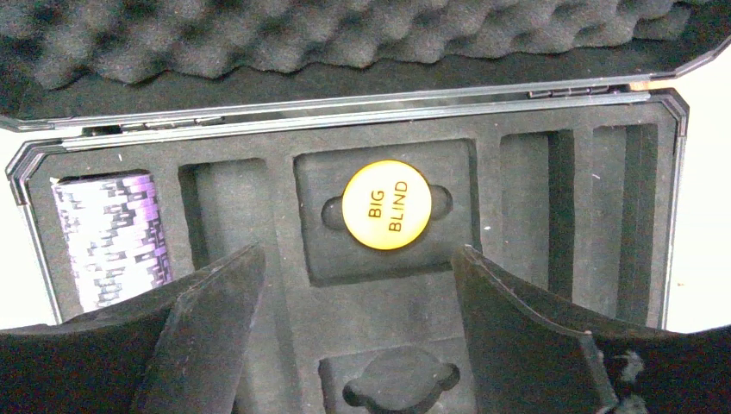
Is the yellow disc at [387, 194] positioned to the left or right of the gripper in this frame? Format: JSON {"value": "right"}
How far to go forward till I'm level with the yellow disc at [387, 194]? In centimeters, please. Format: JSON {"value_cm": 5.2}
